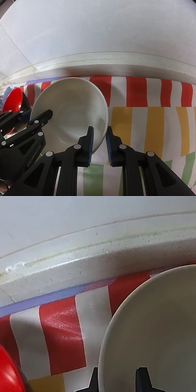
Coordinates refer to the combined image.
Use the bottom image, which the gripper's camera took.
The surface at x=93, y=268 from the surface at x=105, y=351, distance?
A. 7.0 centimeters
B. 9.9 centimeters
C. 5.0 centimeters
B
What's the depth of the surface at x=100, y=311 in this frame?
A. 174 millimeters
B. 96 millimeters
A
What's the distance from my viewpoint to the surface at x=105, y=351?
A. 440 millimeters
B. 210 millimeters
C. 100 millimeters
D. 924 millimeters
C
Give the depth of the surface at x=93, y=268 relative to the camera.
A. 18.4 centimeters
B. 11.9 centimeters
A
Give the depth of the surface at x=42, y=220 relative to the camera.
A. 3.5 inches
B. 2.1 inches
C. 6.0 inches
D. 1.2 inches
C
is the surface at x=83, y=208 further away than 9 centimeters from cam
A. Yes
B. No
A
